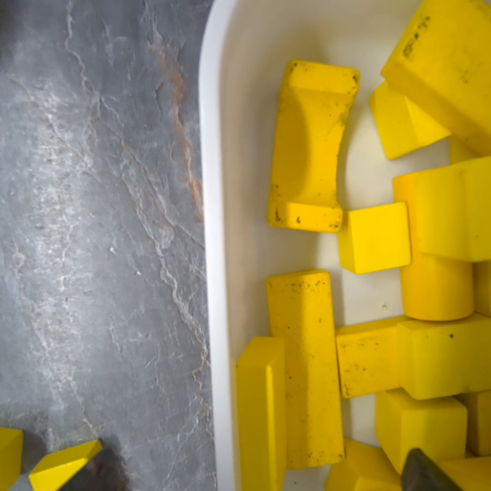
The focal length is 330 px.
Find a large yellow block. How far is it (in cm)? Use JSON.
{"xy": [319, 87], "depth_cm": 12.4}
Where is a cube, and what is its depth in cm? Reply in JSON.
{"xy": [375, 232], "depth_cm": 13.6}
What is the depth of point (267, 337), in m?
0.15
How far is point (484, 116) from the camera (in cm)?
11.1
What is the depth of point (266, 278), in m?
0.15
